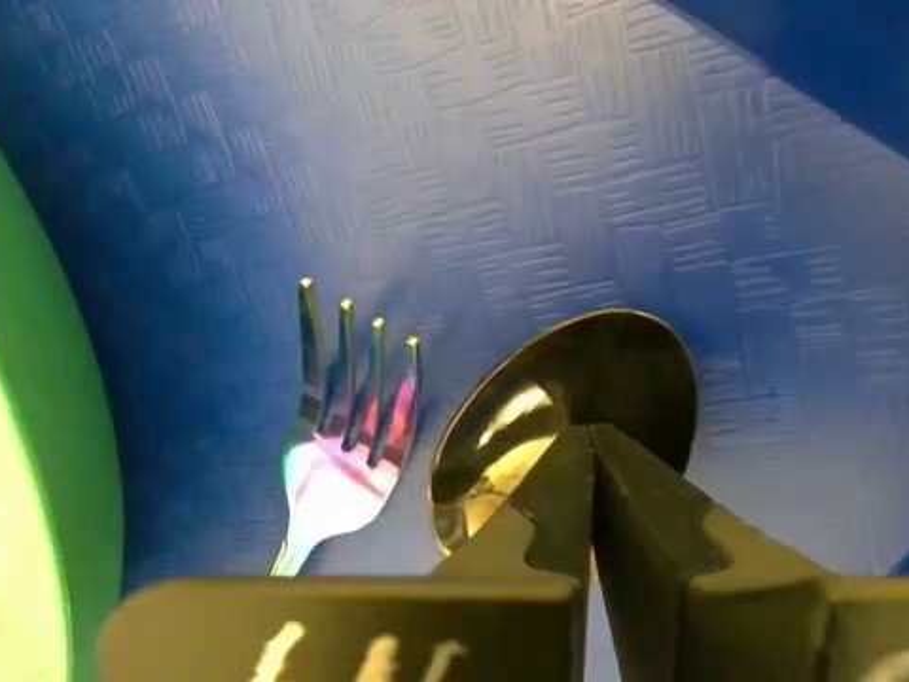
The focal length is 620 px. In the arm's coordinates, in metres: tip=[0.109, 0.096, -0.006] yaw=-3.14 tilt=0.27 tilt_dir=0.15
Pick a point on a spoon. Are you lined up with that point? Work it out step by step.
Spoon: at (569, 410)
Where the gripper would land: (586, 447)
Error right in the picture ≈ -0.003 m
Error up in the picture ≈ 0.008 m
Picture right, in the arm's axes = (cos(yaw), sin(yaw)) = (cos(-3.14), sin(-3.14)) = (-1.000, -0.002)
Picture up, in the arm's axes = (-sin(yaw), cos(yaw)) = (0.002, -1.000)
Move = error right × picture right + error up × picture up = -0.003 × (-1.000, -0.002) + 0.008 × (0.002, -1.000) = (0.003, -0.008) m
New position = tip + move = (0.109, 0.096) + (0.003, -0.008) = (0.112, 0.088) m
Length of the move = √(0.003² + (-0.008)²) = 0.009 m
Lined up (within 0.02 m)? 0.009 < 0.02, so yes
